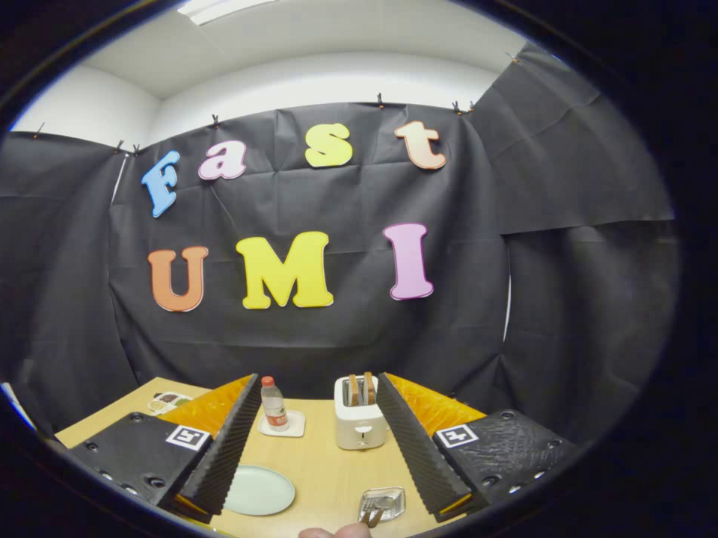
(1) Give an estimate of the distance between point (x=494, y=248) and the white toaster at (x=360, y=421). No need to be exact.
Solution: Looks like 81 centimetres.
(2) is point (x=189, y=368) closer than 60 centimetres to the camera
(yes/no)
Solution: no
(3) The small bottle at (x=273, y=403) and point (x=358, y=256): distance? No need to be exact.
Solution: Around 61 centimetres.
